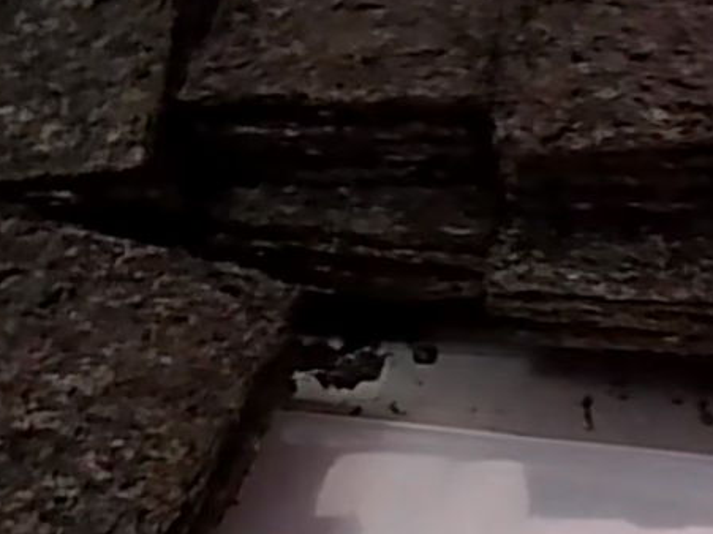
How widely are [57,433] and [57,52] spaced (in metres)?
0.255

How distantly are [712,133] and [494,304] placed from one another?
158 mm

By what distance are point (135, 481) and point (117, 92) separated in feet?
0.789

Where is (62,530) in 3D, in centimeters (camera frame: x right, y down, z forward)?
(-12.3, 11.0, 43.4)

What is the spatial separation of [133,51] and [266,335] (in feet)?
0.676

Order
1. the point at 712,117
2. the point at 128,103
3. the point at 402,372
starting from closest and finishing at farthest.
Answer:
the point at 712,117 < the point at 128,103 < the point at 402,372

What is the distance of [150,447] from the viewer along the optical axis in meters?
0.459

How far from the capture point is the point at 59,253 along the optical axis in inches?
21.39

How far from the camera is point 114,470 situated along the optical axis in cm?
45.2

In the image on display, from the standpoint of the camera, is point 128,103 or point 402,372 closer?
point 128,103

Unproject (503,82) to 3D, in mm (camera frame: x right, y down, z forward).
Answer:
(78, -98, 522)

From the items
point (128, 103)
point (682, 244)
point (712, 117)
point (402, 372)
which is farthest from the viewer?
point (402, 372)

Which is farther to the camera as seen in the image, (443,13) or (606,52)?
(443,13)

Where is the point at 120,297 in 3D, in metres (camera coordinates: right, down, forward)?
(-0.119, 0.016, 0.522)

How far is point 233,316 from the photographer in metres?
0.511

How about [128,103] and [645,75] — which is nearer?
[645,75]

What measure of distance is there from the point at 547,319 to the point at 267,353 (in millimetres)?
168

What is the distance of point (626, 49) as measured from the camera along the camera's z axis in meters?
0.509

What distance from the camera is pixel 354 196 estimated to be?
0.599 meters

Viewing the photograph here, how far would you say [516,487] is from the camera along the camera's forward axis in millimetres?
544

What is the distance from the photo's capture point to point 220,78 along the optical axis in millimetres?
576

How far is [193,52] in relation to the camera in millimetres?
594

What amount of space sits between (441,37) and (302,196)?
0.125 metres
